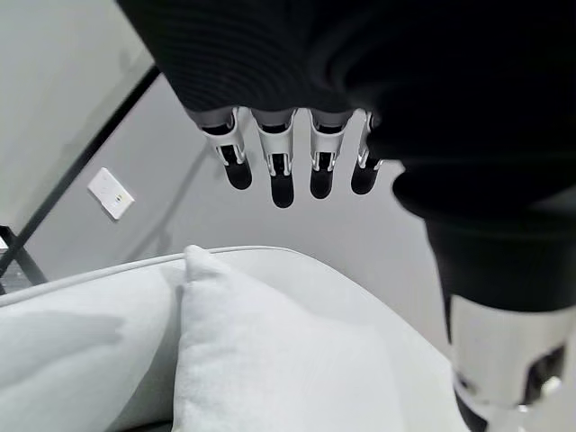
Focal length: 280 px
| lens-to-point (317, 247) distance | 65.8 centimetres |
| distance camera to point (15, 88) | 73.8 centimetres |
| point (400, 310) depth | 59.4 centimetres |
